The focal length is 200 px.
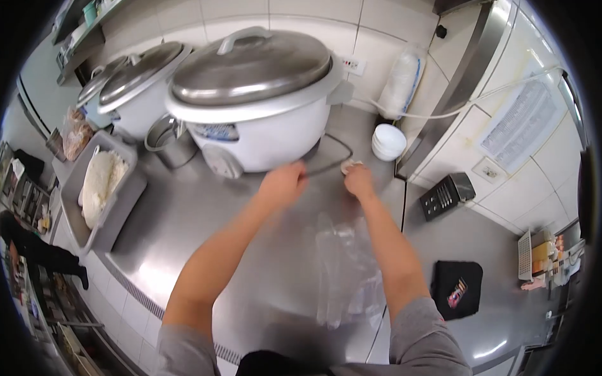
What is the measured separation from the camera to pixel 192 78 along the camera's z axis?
12.90 inches

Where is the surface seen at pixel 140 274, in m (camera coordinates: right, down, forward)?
(-0.459, 0.244, 0.377)

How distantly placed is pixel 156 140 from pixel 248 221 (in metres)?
0.527

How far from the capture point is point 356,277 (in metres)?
0.416

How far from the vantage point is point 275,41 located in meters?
0.366

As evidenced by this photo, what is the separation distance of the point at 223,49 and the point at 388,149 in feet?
1.706

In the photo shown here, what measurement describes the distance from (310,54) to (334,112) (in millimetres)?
429

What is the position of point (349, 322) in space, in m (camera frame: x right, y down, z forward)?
(0.115, 0.307, 0.362)

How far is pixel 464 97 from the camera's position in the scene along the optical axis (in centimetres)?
27.1

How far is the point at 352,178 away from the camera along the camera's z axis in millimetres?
474

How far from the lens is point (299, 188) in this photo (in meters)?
0.372

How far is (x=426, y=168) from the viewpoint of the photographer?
50.2 cm

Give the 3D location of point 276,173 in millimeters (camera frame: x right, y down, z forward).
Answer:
(-45, -28, 365)

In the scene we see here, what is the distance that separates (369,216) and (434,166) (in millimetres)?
296

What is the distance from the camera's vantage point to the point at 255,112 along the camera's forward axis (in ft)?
1.029

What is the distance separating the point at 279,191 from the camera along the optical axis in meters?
0.337
